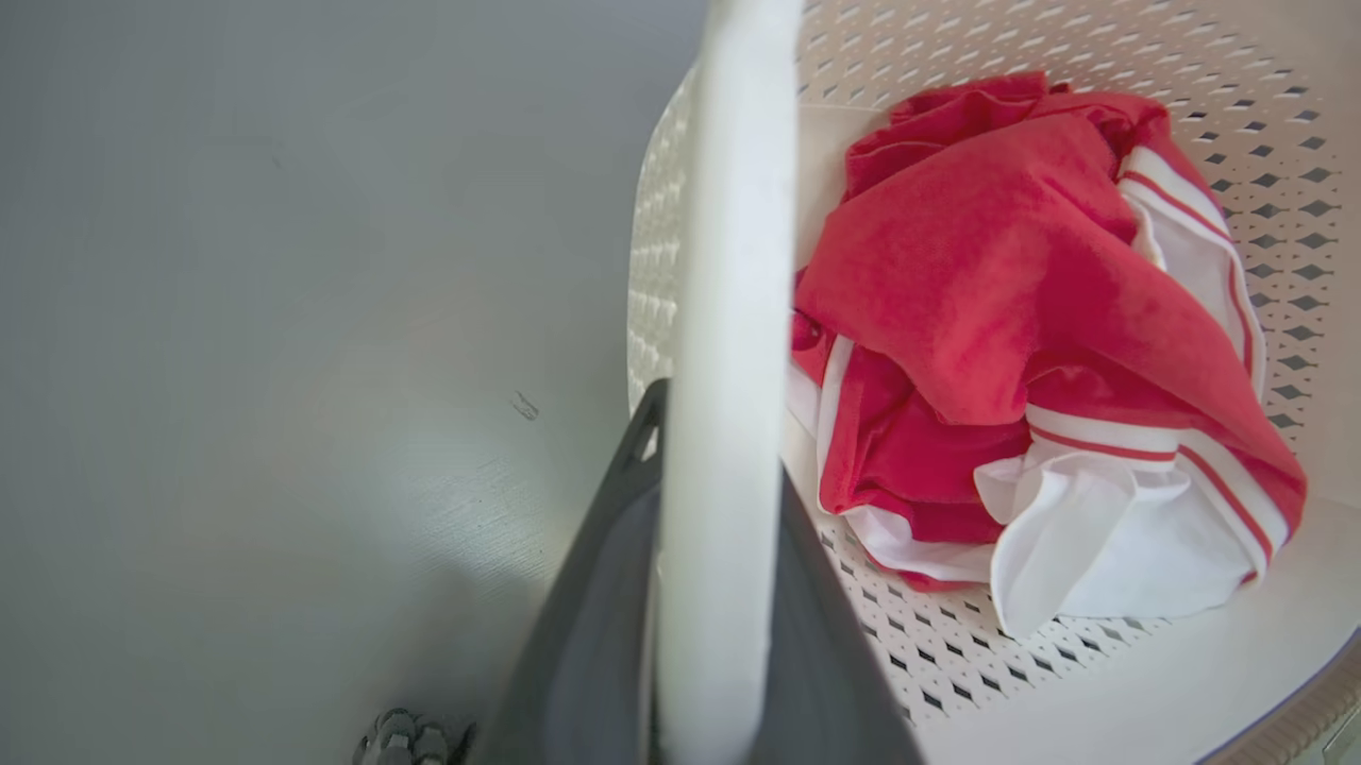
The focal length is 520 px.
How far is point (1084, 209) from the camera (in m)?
0.150
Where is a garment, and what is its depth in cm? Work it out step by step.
Pixel: (1056, 460)
Edges: (942, 89), (1099, 615)
Apparent size = √((1099 - 942)² + (615 - 89)²) = 549 px
Actual size ≈ 19.3 cm
Depth = focal length × actual size / apparent size = 520 × 19.3 / 549 = 18.3 cm
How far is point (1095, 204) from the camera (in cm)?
15.1
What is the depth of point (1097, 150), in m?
0.162
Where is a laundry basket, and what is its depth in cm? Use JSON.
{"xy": [1112, 689], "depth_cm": 15.3}
